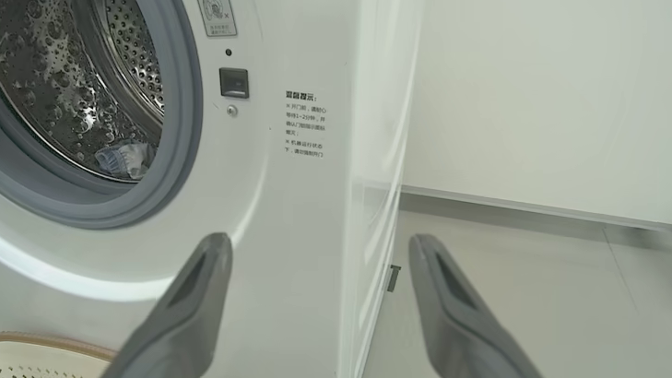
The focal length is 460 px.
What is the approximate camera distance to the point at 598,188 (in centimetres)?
102.8

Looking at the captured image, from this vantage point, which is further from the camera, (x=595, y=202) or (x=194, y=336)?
(x=595, y=202)

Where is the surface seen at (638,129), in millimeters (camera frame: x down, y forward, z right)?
(-117, 962, 605)

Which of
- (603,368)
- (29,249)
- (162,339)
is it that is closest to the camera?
(162,339)

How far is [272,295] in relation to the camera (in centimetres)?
40.5

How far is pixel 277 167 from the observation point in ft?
1.138

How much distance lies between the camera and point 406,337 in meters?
0.782

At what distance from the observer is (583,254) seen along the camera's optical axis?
105.7 cm

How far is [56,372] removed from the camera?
20.64 inches

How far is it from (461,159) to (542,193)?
0.647ft

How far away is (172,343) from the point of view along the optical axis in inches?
2.86

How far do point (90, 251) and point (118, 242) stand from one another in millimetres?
43

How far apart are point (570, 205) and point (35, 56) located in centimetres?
104.9

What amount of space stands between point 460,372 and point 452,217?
1.169 metres

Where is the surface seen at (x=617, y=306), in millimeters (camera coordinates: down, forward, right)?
(228, 882, 540)

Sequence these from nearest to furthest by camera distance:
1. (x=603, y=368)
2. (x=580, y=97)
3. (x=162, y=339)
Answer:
1. (x=162, y=339)
2. (x=603, y=368)
3. (x=580, y=97)

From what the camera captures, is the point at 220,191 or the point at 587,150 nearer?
the point at 220,191

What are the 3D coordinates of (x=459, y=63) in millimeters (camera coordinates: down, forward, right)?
(-257, 986, 249)

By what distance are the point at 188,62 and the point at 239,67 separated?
0.042 metres

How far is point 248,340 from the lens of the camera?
0.441 m

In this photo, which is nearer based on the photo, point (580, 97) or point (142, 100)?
point (142, 100)

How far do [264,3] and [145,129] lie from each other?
1.133 feet

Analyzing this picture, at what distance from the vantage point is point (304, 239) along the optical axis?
371 millimetres
